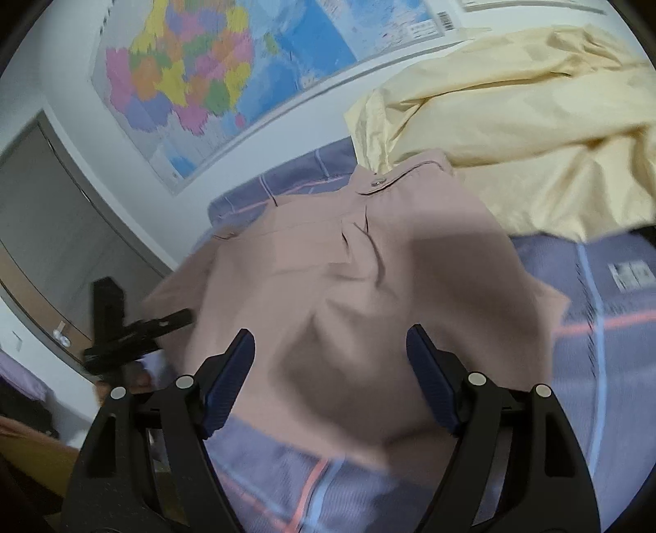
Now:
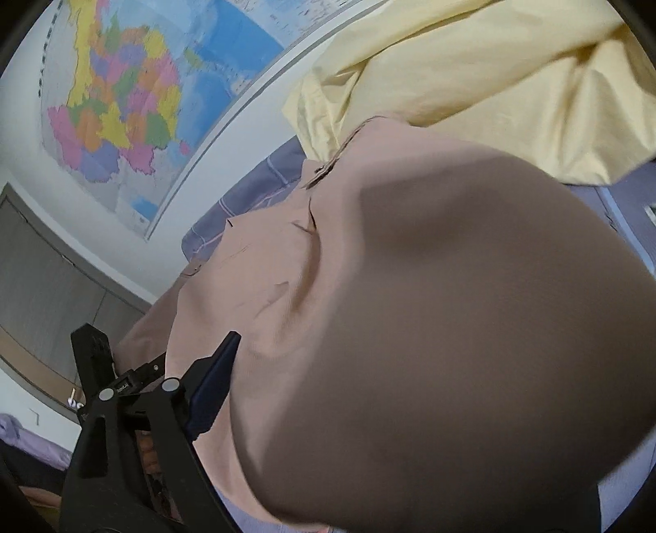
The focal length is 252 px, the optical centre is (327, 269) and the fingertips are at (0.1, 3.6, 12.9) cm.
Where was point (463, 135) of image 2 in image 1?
[487, 184]
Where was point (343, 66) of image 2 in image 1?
[408, 97]
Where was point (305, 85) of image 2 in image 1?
[371, 100]
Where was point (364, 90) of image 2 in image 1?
[420, 123]
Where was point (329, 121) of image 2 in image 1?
[384, 138]
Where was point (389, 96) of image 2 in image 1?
[439, 136]
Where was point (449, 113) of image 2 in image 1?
[480, 163]
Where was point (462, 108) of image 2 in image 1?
[491, 163]
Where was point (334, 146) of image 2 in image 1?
[384, 160]
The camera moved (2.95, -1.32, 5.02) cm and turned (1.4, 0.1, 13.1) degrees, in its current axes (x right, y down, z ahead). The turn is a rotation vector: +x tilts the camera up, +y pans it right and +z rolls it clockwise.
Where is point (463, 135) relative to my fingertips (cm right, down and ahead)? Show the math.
Same point in image 1: (487, 184)
Lens distortion: too large to triangulate
Depth ≈ 11.4 cm
Right of the camera ≈ 7.8 cm
Down from the camera ≈ -7.7 cm
From the fingertips = (right, down, depth) − fingertips = (7.8, -7.7, 11.4) − (0.1, 3.6, 12.9) = (7.7, -11.3, -1.5) cm
Would the fingertips close on that exact spot? no
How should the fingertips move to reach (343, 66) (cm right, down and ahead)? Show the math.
Same point in image 1: (408, 97)
Lens distortion: too large to triangulate
Depth ≈ 17.9 cm
Right of the camera ≈ 1.5 cm
Down from the camera ≈ -18.9 cm
From the fingertips = (right, down, depth) − fingertips = (1.5, -18.9, 17.9) − (0.1, 3.6, 12.9) = (1.4, -22.5, 5.0) cm
Would the fingertips close on that exact spot? no
